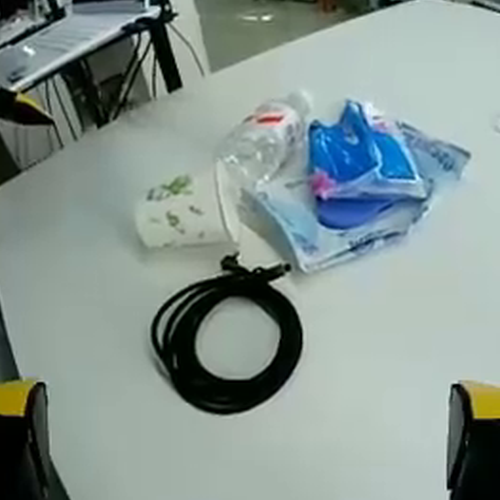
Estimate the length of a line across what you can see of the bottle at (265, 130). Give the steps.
Real size ≈ 5.9 cm
Opposite edges: (251, 115), (290, 157)
Size in the image = √((290 − 251)² + (157 − 115)²) = 57 px
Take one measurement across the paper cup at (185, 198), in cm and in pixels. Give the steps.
Real size ≈ 6.0 cm
Opposite edges: (184, 173), (188, 243)
Size in the image = √((188 − 184)² + (243 − 173)²) = 70 px
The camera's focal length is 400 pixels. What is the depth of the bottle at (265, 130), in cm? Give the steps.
Distance = focal length × real size / size in the image = 400 × 5.9 / 57 = 41.4 cm
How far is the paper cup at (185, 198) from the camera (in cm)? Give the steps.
Distance = focal length × real size / size in the image = 400 × 6.0 / 70 = 34.3 cm
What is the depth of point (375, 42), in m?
0.689
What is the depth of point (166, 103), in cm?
62.5
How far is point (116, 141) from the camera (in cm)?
55.7
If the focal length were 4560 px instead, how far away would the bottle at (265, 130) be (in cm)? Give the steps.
Distance = focal length × real size / size in the image = 4560 × 5.9 / 57 = 472.0 cm
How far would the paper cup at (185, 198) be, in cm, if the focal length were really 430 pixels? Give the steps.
Distance = focal length × real size / size in the image = 430 × 6.0 / 70 = 36.9 cm
